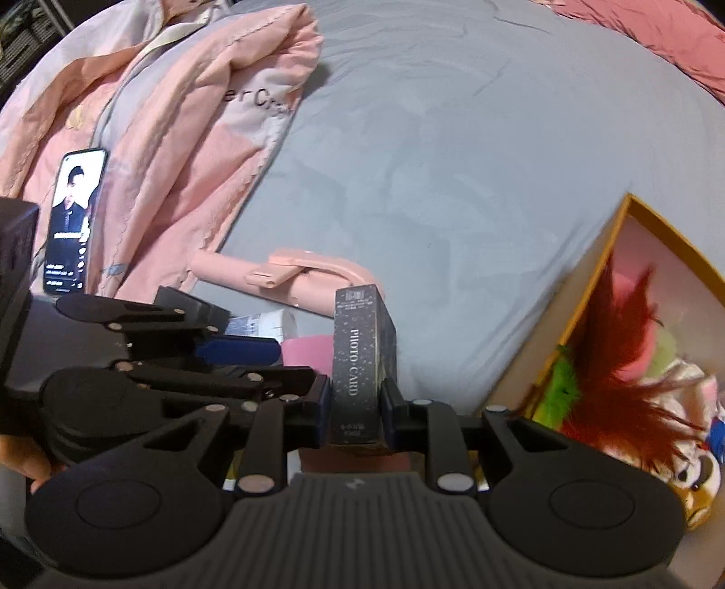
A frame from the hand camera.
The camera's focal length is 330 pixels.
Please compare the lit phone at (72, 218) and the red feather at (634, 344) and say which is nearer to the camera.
the red feather
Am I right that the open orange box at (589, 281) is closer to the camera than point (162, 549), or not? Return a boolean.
false
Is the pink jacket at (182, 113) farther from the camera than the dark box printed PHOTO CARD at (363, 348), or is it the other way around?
the pink jacket
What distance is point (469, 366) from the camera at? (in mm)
232 mm
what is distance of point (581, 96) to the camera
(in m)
0.324 m
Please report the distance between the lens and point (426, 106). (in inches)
13.5 in
